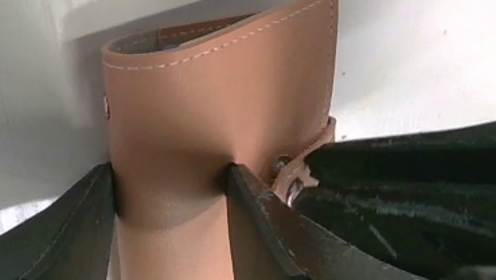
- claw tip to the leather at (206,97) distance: 2.6 centimetres
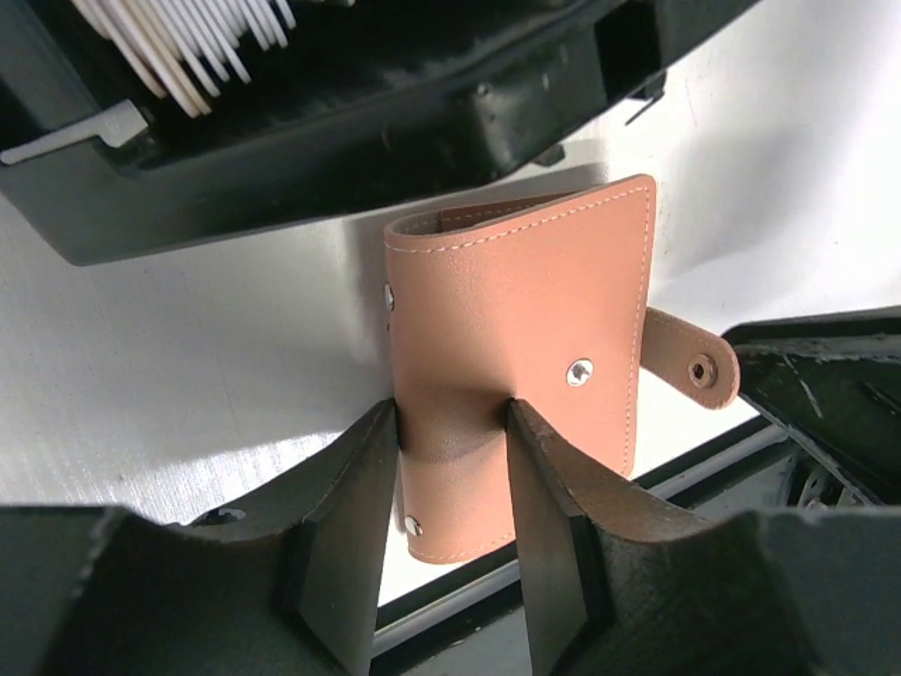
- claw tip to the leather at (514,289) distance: 3.9 centimetres
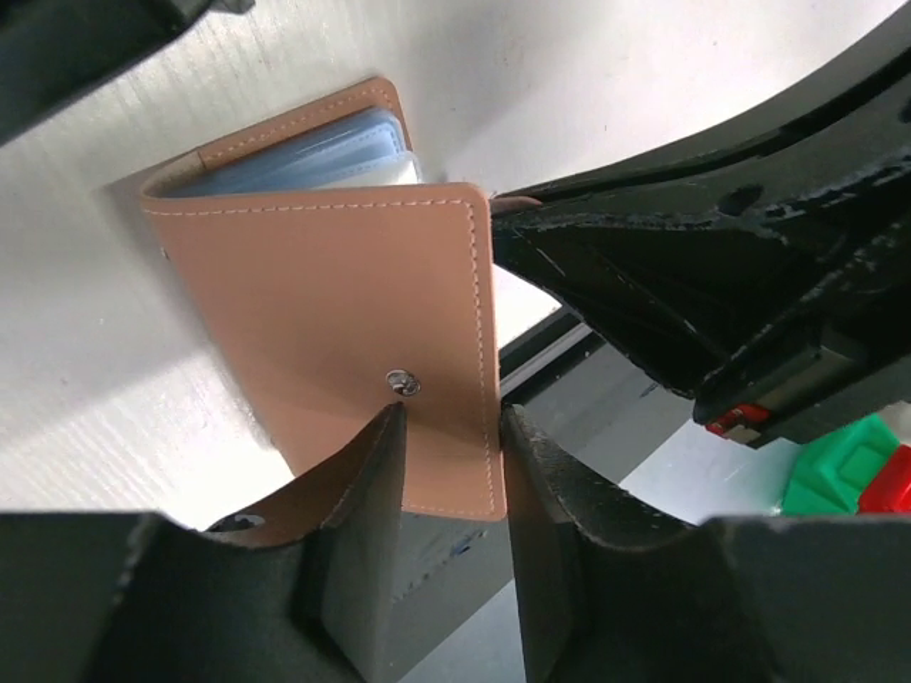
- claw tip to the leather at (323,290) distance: 4.7 centimetres
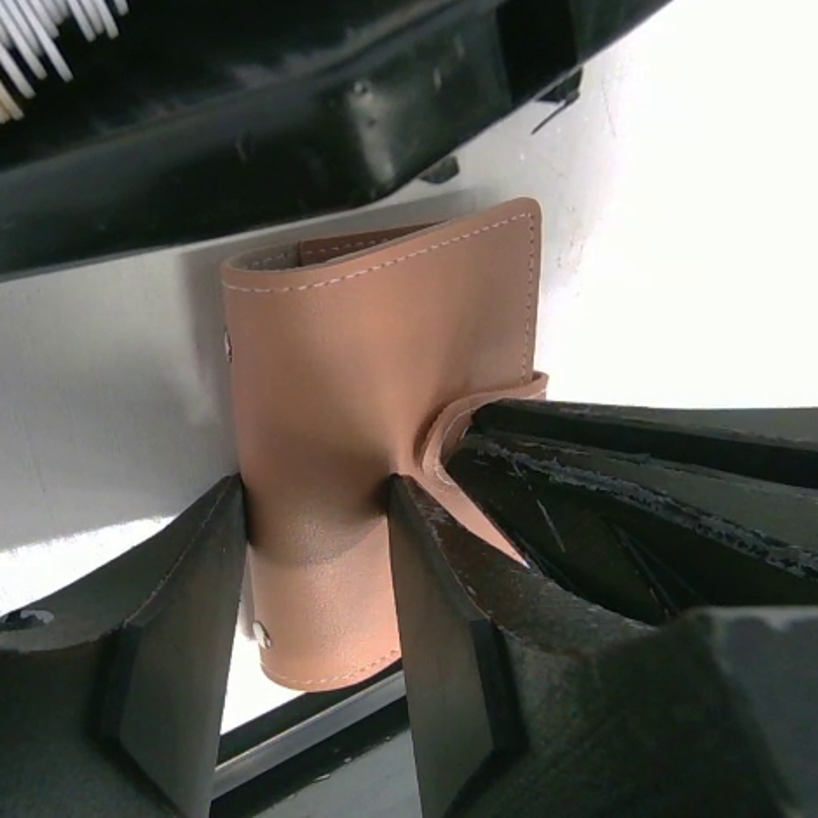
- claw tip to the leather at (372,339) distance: 3.9 centimetres
